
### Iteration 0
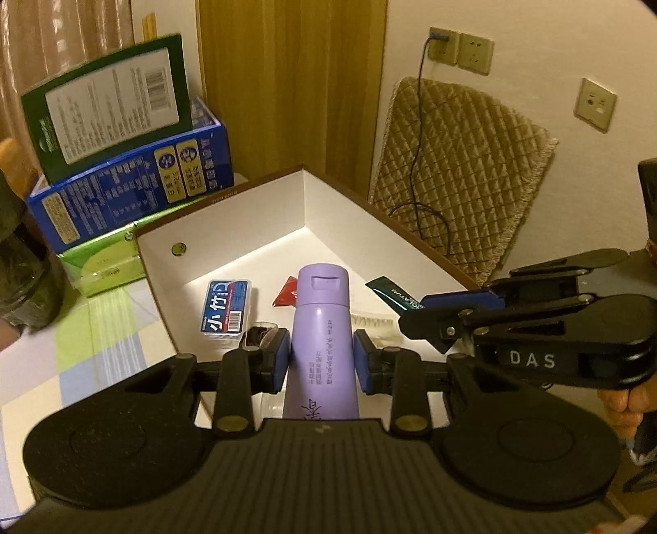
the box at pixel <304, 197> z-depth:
451 millimetres

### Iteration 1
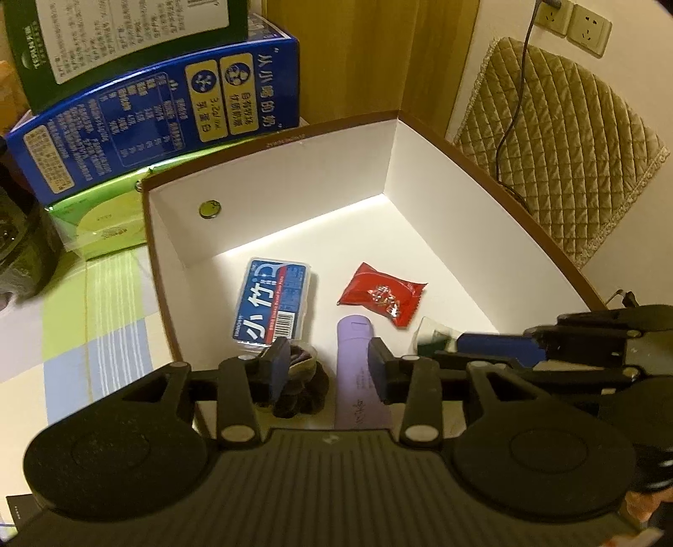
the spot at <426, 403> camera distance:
72 millimetres
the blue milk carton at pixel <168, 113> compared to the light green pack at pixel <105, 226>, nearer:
The blue milk carton
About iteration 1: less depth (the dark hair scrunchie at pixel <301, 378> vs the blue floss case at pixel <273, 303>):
The dark hair scrunchie
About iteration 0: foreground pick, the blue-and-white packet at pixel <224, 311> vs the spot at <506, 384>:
The spot at <506, 384>
